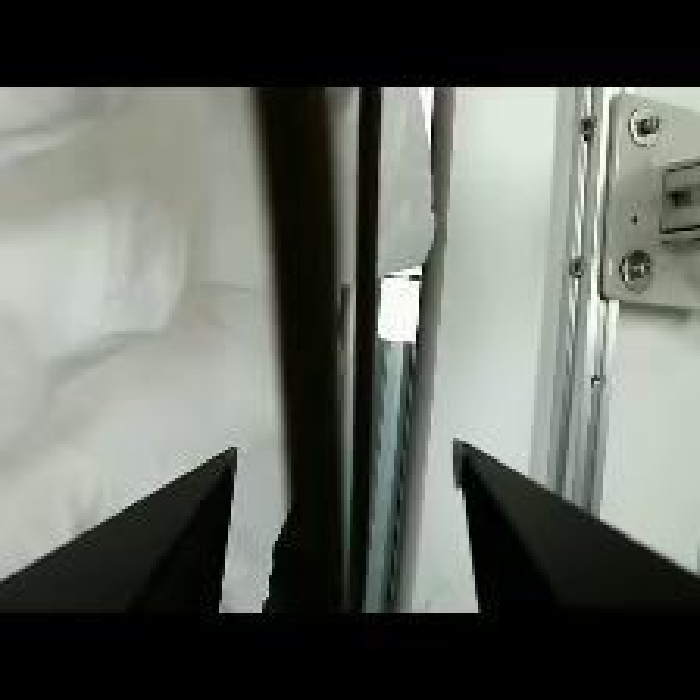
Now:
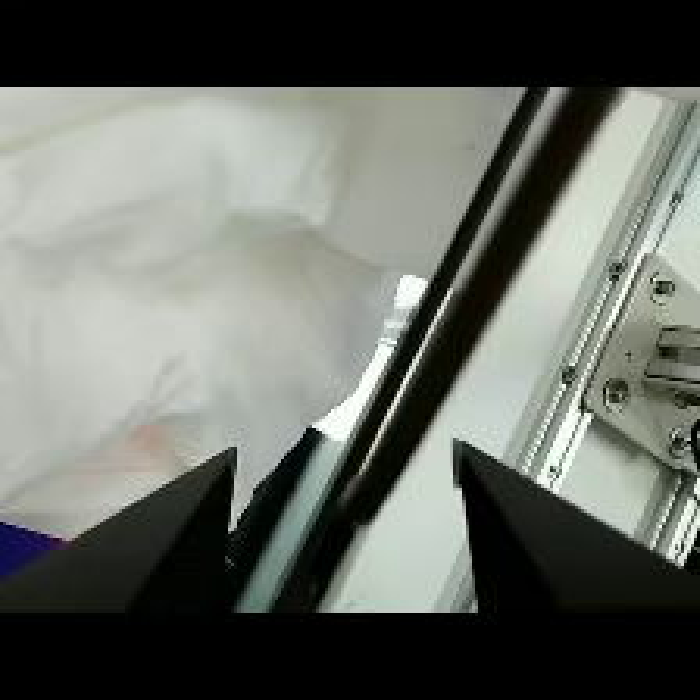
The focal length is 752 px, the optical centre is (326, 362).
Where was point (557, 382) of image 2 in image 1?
[568, 280]
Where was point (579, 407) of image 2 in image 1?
[601, 299]
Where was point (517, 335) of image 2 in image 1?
[502, 250]
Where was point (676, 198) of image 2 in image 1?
out of view
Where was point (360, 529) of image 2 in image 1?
[412, 527]
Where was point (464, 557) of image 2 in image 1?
hidden
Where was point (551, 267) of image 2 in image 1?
[511, 158]
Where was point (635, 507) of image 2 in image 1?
out of view
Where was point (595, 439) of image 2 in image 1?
[633, 320]
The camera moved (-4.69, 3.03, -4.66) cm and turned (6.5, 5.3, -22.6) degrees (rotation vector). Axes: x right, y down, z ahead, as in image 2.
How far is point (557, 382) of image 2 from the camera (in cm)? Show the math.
Match in image 1: (568, 280)
Lens distortion: small
With the camera's turn undone = (568, 280) rotated by (-6.5, -5.3, 22.6) degrees = (491, 448)
Parallax in x = 491 − 557 = -66 px
Pixels from centre = 491 − 326 = 165 px
Depth = (focal length × move right − pixels from centre × move ahead) / parallax = (752 × (-4.69) − 165 × (-4.66)) / (-66) = (-3526.88 − (-768.9)) / (-66) = -2757.98 / (-66) = 41.8 cm
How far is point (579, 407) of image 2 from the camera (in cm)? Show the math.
Match in image 1: (601, 299)
Lens distortion: small
With the camera's turn undone = (601, 299) rotated by (-6.5, -5.3, 22.6) degrees = (514, 477)
Parallax in y = 477 − 407 = 70 px
Pixels from centre = 477 − 362 = 115 px
Depth = (focal length × move down − pixels from centre × move ahead) / parallax = (752 × 3.03 − 115 × (-4.66)) / 70 = (2278.56 − (-535.9)) / 70 = 2814.46 / 70 = 40.2 cm
